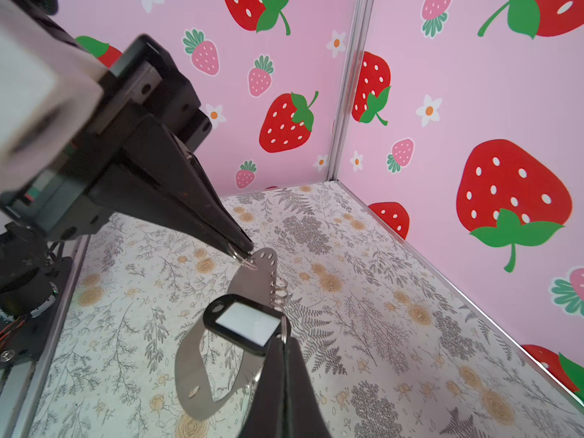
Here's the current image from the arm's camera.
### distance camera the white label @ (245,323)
about 11.2 cm

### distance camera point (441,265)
about 59.1 cm

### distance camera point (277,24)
about 60.5 cm

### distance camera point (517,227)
about 44.8 cm

